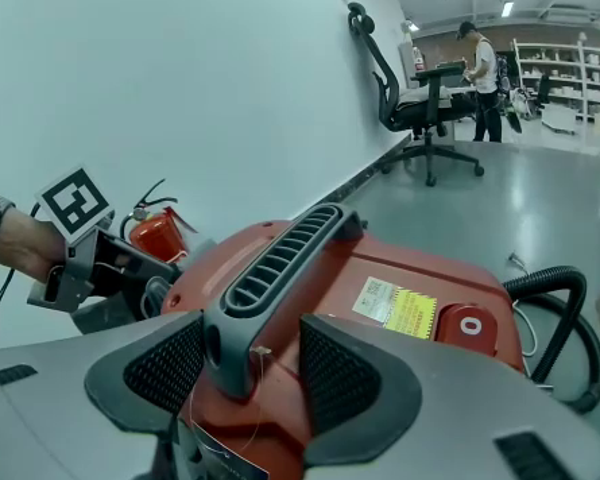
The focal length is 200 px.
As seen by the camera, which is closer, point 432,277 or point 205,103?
point 432,277

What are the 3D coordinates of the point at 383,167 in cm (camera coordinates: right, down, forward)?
(64.1, -52.0, 146.7)

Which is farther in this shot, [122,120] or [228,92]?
[228,92]

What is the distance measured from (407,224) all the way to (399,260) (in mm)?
885

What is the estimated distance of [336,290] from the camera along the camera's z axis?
142mm

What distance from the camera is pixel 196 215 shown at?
613 millimetres

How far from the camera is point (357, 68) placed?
1.082 m

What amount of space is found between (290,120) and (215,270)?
84.3 cm

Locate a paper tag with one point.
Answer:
(221,475)

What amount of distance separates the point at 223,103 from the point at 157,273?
62.2 cm

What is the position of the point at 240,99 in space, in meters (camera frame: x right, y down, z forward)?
(-0.194, -0.507, 0.605)

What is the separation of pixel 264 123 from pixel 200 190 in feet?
1.230

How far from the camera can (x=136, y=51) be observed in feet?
1.013

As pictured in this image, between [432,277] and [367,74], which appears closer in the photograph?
[432,277]

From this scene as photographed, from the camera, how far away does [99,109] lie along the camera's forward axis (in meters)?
0.301

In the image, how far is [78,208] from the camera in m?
0.125

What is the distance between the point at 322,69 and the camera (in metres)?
0.862

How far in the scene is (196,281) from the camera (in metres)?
0.142
